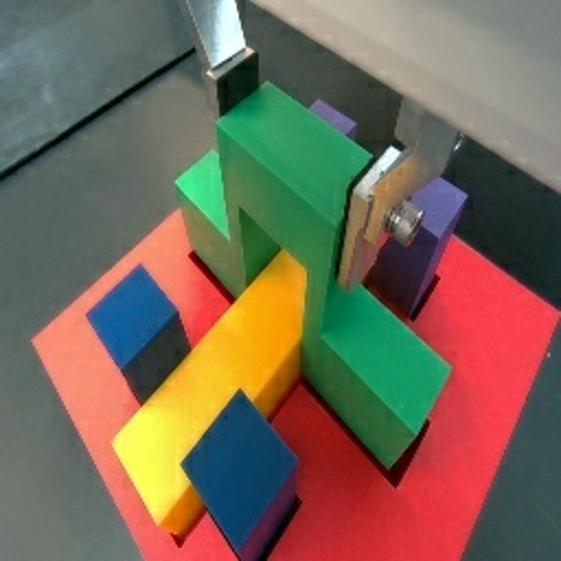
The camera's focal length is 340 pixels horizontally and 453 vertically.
Q1. distance from camera to the point at [437, 393], in centimeters? Leave out the unit.
A1. 14.9

Q2. distance from camera to the point at [156, 351], in centimeters? Leave out the unit.
A2. 15.0

Q3. distance from camera to the point at [193, 253], in centimeters? Leave out the unit.
A3. 24.0

